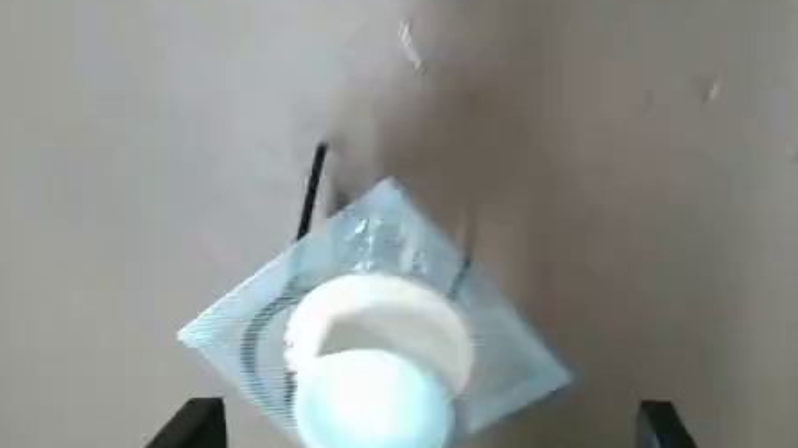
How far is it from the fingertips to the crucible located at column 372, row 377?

142 millimeters.

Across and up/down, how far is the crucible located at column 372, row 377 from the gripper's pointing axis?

Left: 36 millimeters / down: 46 millimeters.

